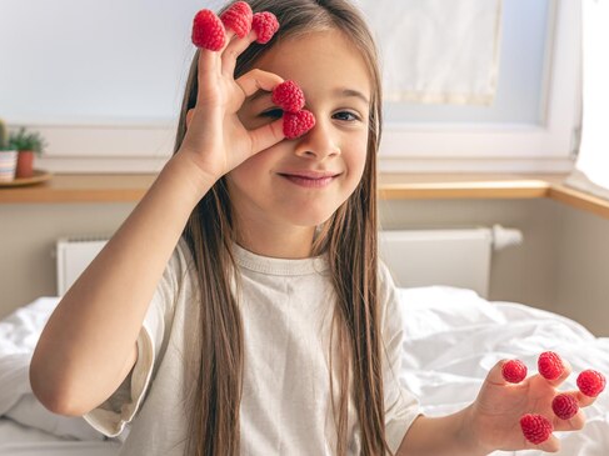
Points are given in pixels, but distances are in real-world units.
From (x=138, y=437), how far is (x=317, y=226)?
361mm

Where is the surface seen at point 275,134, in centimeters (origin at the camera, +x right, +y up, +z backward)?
(-3, 10, -106)

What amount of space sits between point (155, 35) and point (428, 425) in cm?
145

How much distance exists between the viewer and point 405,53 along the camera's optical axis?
253cm

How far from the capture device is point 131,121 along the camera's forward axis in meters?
2.43

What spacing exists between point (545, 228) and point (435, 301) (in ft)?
2.60

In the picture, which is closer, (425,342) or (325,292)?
(325,292)

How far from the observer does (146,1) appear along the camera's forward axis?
2399 millimetres

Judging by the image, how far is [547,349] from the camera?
67.3 inches

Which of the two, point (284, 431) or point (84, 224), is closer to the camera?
point (284, 431)

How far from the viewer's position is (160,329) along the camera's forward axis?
3.71 feet

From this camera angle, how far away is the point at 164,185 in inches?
37.9

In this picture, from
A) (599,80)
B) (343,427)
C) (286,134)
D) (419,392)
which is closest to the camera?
(286,134)

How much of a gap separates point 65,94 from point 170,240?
60.7 inches

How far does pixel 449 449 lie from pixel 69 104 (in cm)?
150

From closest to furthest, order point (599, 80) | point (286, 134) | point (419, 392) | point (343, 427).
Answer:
1. point (286, 134)
2. point (343, 427)
3. point (419, 392)
4. point (599, 80)

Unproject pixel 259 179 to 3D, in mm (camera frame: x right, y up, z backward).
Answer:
(-51, 56, -1111)

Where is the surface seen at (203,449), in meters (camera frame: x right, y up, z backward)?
(-0.12, -0.27, -1.18)

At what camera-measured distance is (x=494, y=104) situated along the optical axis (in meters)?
2.72

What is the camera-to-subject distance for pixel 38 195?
2183mm

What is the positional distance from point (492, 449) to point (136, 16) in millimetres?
1571

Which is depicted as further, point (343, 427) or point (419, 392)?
point (419, 392)

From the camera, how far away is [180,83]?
2410mm
